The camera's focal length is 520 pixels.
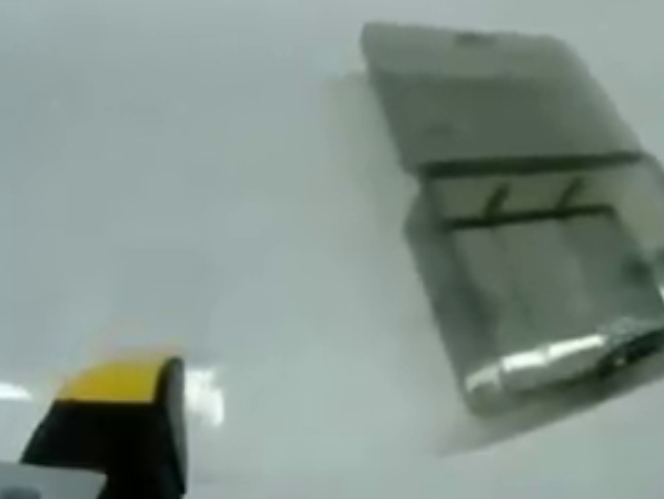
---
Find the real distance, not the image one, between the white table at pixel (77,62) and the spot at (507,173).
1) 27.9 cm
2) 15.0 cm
1) 27.9 cm
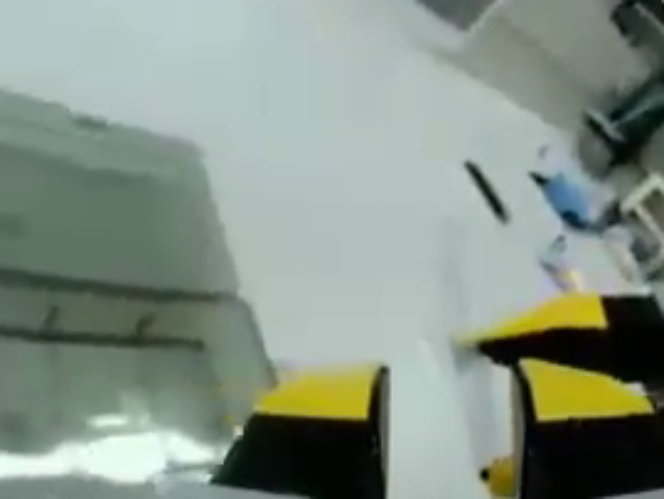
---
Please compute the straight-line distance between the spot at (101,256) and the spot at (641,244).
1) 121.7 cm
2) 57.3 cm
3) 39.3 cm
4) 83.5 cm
1) 121.7 cm
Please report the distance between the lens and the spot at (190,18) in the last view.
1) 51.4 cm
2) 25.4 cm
1) 51.4 cm
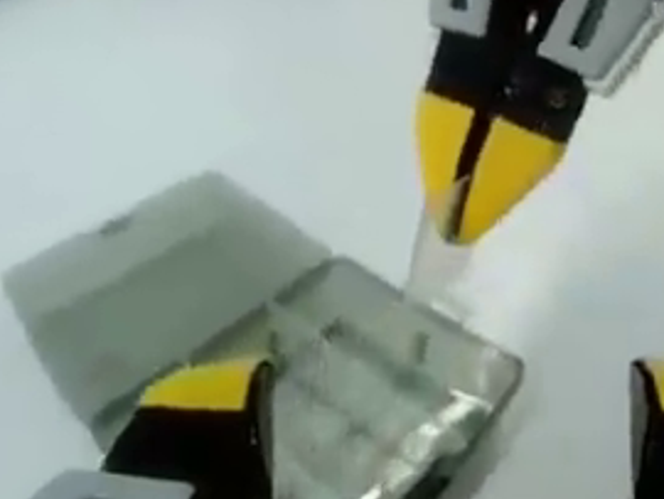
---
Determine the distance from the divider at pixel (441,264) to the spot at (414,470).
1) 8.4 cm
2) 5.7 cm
1) 8.4 cm
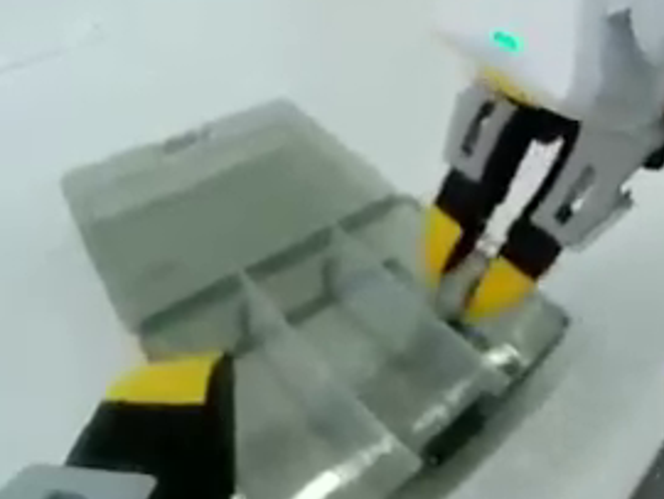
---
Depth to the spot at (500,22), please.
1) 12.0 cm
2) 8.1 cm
1) 12.0 cm
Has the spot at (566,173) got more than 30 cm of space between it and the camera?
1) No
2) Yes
1) No
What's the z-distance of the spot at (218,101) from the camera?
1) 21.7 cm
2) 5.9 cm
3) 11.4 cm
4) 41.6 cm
4) 41.6 cm
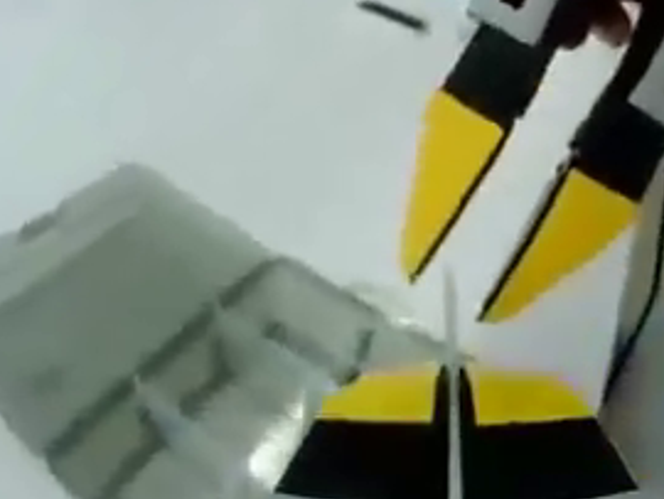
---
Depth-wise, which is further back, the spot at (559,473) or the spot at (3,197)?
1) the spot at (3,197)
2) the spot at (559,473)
1) the spot at (3,197)
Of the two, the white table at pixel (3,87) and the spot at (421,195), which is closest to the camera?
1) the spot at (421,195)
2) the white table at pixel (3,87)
1) the spot at (421,195)
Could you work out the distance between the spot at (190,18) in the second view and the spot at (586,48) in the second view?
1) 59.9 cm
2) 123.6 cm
2) 123.6 cm
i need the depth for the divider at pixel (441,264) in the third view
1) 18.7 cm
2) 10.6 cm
1) 18.7 cm
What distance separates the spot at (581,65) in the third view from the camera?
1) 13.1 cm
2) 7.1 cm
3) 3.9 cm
1) 13.1 cm
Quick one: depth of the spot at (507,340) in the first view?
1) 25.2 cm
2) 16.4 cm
1) 25.2 cm
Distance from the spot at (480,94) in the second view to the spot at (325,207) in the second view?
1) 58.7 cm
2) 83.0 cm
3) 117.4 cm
2) 83.0 cm
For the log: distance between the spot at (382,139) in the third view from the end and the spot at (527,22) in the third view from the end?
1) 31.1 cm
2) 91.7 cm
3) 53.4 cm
1) 31.1 cm
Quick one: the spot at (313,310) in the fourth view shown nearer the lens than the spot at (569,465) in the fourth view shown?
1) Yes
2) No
2) No
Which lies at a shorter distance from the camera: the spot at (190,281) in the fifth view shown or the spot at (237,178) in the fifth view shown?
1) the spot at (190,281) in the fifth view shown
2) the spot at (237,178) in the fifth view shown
1) the spot at (190,281) in the fifth view shown
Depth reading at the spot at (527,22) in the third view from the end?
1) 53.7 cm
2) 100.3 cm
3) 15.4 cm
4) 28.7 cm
3) 15.4 cm
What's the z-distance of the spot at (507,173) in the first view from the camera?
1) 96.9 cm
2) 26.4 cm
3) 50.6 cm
2) 26.4 cm
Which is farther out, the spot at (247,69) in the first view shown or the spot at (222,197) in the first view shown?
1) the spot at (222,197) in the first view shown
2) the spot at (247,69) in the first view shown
2) the spot at (247,69) in the first view shown
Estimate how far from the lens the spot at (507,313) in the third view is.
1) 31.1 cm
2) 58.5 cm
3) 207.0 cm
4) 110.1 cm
1) 31.1 cm
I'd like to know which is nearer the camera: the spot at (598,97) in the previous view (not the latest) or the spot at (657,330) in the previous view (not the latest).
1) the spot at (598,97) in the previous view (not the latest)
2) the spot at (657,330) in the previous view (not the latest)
1) the spot at (598,97) in the previous view (not the latest)
